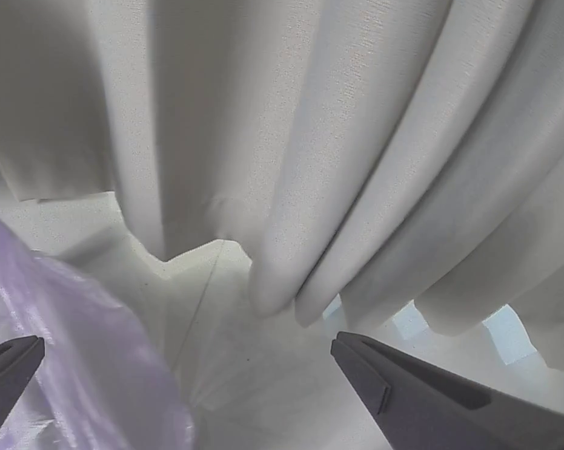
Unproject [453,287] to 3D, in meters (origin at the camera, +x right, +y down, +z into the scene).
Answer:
(0.206, 0.075, 0.372)

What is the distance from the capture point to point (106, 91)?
21.8cm

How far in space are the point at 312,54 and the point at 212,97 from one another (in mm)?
84

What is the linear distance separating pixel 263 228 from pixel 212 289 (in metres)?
0.119

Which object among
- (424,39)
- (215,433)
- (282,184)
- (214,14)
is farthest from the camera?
(215,433)

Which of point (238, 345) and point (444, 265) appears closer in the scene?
point (444, 265)

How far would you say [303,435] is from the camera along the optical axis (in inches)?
12.89

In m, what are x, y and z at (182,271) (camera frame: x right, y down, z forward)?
(-0.128, 0.064, 0.398)

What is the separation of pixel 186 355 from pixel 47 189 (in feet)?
0.956

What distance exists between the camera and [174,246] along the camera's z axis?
345mm

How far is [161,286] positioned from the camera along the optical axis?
1.243ft

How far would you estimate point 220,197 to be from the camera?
0.336 m

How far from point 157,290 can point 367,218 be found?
0.272 metres

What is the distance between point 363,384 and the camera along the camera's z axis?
0.290 feet

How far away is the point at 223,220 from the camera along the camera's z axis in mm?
373

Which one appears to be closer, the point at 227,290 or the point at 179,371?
the point at 179,371

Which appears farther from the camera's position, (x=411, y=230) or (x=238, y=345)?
(x=238, y=345)

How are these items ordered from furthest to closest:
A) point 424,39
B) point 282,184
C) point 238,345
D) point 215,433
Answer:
point 238,345
point 215,433
point 282,184
point 424,39

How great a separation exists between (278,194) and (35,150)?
300mm

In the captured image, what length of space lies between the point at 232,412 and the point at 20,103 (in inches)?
16.39

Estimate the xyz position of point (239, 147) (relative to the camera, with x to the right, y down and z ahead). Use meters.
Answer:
(-0.036, -0.069, 0.277)

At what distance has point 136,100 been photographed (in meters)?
0.189

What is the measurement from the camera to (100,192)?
1.307ft
